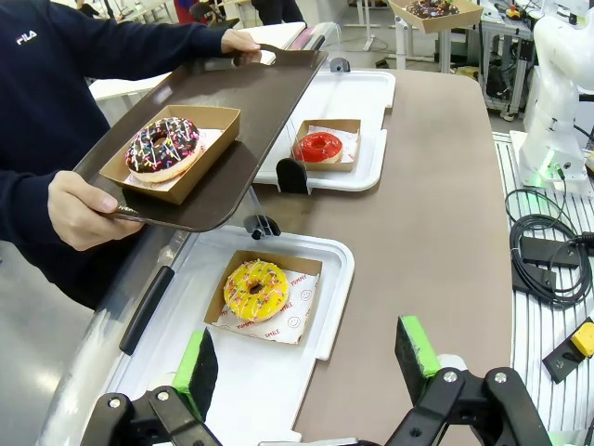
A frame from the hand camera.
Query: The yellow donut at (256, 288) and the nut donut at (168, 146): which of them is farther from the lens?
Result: The yellow donut
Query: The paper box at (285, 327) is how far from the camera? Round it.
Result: Roughly 45 centimeters
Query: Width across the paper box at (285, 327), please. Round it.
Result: Roughly 14 centimeters
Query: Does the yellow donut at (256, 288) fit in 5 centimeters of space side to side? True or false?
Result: False
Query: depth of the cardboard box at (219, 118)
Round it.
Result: Roughly 40 centimeters
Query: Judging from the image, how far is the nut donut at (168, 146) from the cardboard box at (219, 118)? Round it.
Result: Roughly 8 centimeters
